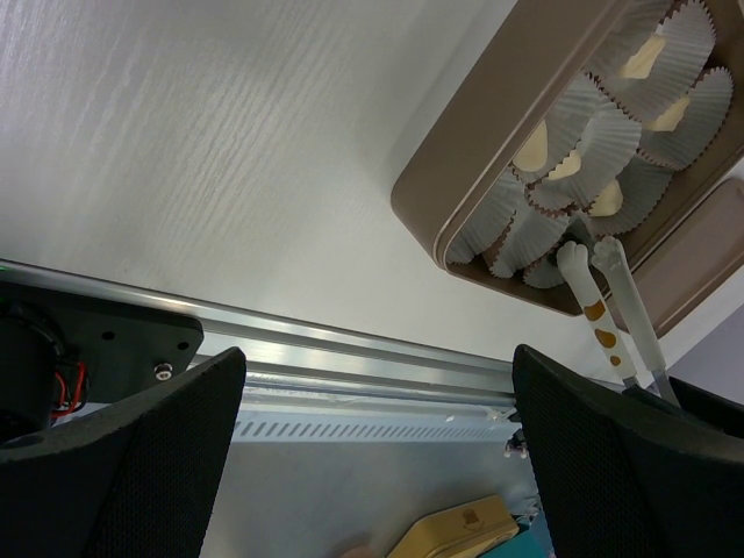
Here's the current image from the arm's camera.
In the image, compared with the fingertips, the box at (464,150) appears higher.
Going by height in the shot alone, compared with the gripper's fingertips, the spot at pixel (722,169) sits higher.
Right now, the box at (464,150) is 12.4 centimetres from the gripper tips.
